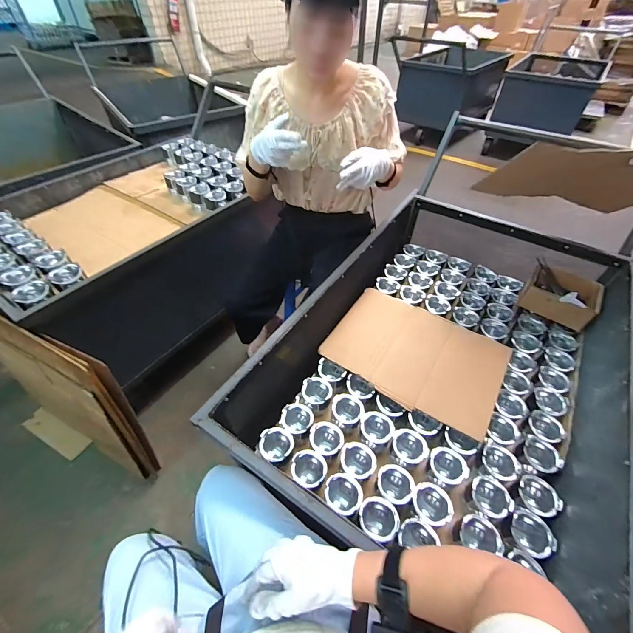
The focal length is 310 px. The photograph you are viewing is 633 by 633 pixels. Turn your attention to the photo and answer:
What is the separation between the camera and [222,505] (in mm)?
635

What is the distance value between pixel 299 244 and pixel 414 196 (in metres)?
0.50

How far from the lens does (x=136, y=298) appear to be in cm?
110.1

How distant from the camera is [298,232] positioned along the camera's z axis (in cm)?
115.7

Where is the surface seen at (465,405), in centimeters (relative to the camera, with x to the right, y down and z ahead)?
(41.9, 24.8, 88.2)

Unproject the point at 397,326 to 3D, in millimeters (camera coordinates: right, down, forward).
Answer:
(271, 35, 1055)

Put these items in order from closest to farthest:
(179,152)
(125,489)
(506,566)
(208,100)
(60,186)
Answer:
(506,566)
(125,489)
(60,186)
(179,152)
(208,100)

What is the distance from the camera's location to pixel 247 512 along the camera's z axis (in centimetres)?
61.1

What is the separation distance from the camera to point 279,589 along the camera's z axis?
1.317 feet

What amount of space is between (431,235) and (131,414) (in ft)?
5.86

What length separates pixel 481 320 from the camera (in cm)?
110.9

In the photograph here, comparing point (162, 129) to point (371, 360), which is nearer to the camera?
point (371, 360)

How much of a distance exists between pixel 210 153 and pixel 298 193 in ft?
2.53

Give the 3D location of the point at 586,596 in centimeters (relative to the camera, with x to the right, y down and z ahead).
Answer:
(49.0, 50.9, 57.2)

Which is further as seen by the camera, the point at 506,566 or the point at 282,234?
the point at 282,234

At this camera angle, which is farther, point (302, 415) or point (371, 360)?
point (371, 360)

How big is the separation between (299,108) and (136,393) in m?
1.18

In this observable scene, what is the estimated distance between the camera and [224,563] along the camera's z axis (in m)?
0.57

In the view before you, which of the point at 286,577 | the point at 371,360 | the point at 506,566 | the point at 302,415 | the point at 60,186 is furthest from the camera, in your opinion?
the point at 60,186

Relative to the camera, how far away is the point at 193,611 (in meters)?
0.52

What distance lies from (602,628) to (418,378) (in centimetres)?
56.1

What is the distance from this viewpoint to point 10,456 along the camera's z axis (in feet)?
3.91

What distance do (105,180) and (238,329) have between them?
94.7cm
